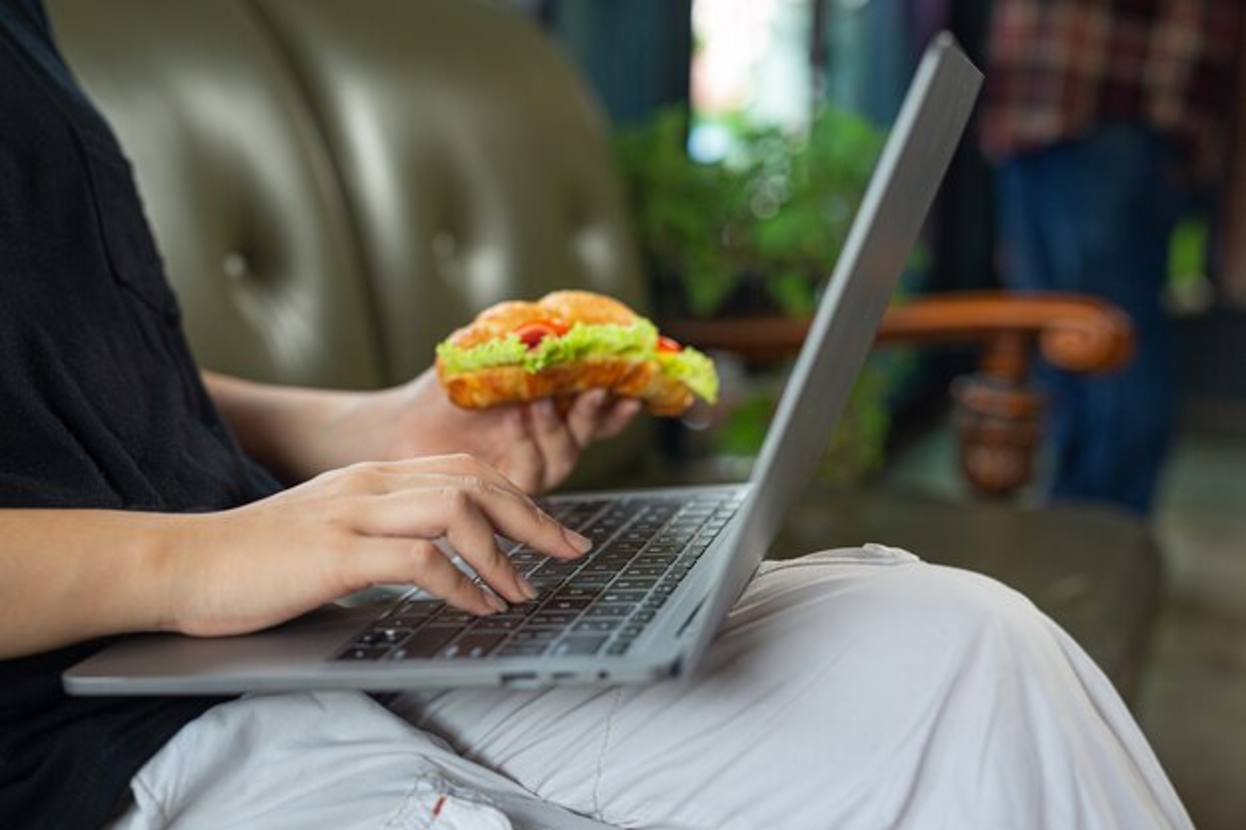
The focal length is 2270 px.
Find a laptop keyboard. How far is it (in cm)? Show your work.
Location: (566, 588)
Edge pixels: (339, 659), (737, 508)
Apparent span = √((737 - 339)² + (659 - 508)²) = 426 px
Actual span ≈ 16.9 cm
Depth = focal length · actual span / apparent span = 2270 · 16.9 / 426 = 90.1 cm
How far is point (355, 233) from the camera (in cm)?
147.9
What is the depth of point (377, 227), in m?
1.490
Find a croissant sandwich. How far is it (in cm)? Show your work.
Location: (570, 355)
Edge pixels: (438, 349), (713, 365)
Apparent span = √((713 - 438)² + (365 - 349)²) = 275 px
Actual span ≈ 13.3 cm
Depth = focal length · actual span / apparent span = 2270 · 13.3 / 275 = 109.8 cm
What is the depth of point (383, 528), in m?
0.865
